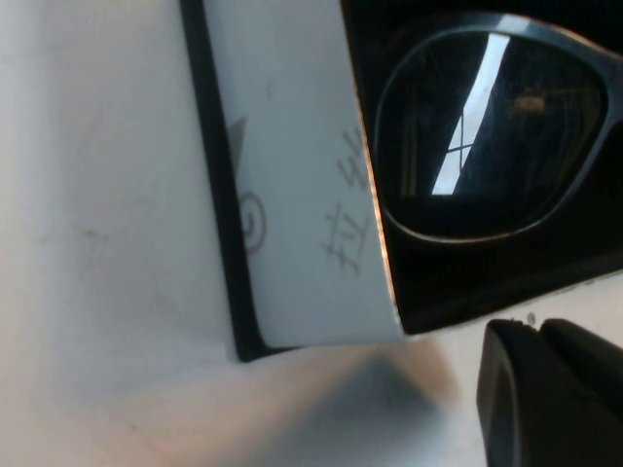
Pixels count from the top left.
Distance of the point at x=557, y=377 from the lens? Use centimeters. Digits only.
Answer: 8.6
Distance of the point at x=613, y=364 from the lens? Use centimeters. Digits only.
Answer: 9.0
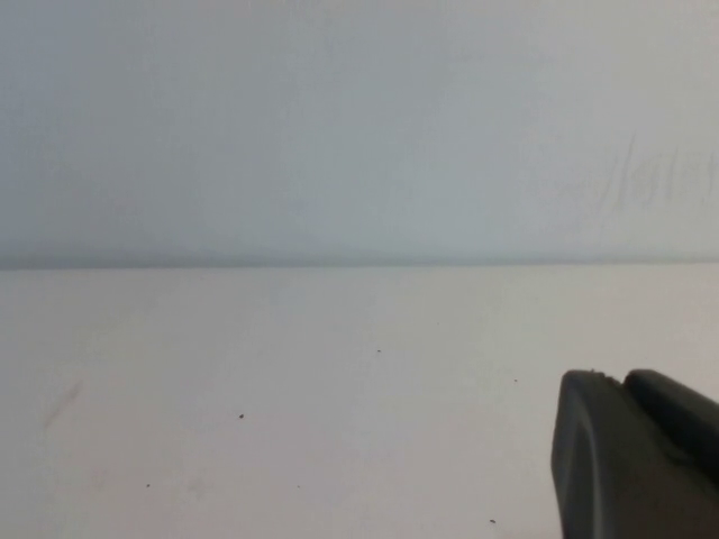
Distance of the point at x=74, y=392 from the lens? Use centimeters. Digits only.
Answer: 57.7
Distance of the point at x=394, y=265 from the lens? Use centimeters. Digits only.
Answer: 82.1
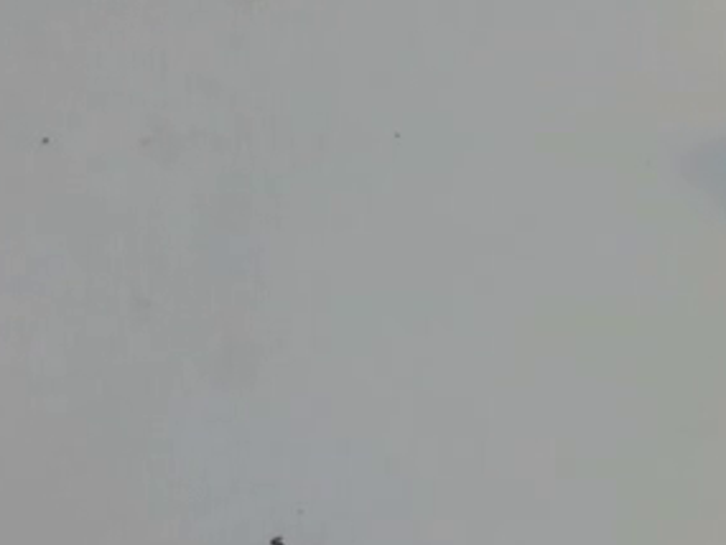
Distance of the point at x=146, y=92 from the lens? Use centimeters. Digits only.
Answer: 45.3
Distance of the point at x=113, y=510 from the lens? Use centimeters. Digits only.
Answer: 32.7
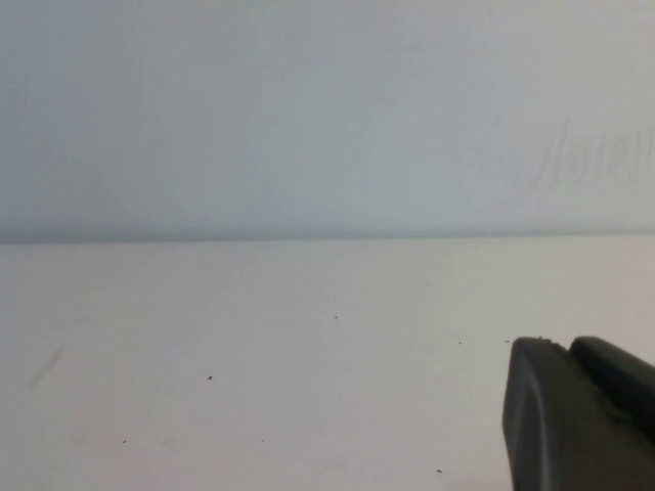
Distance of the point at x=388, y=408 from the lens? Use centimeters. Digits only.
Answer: 48.3
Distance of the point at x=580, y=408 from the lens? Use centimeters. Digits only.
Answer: 8.2
